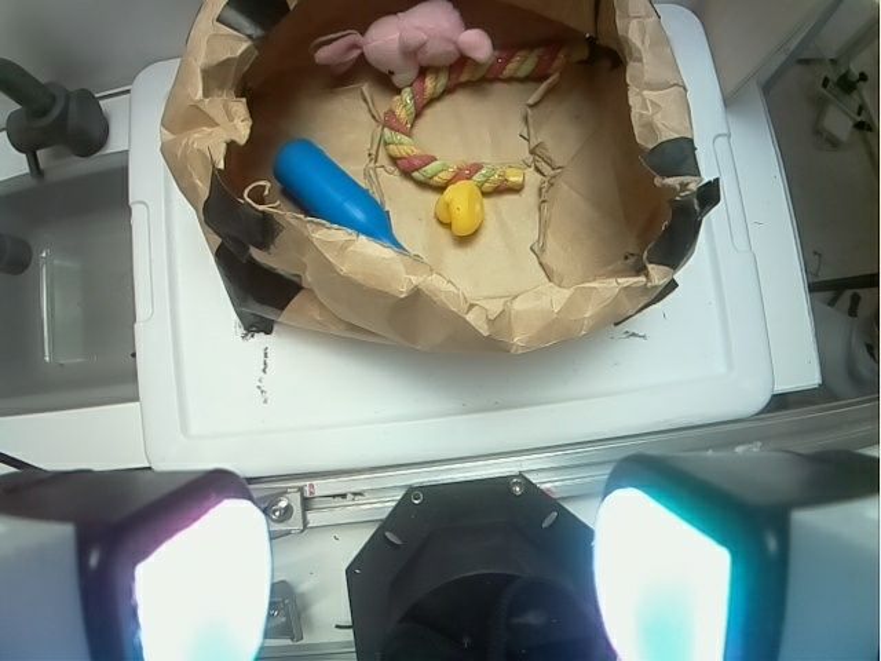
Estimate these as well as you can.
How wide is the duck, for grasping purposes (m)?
0.031 m.
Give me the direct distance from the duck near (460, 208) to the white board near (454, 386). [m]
0.115 m.
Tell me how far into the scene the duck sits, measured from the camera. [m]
0.284 m.
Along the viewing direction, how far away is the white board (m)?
0.302 m.
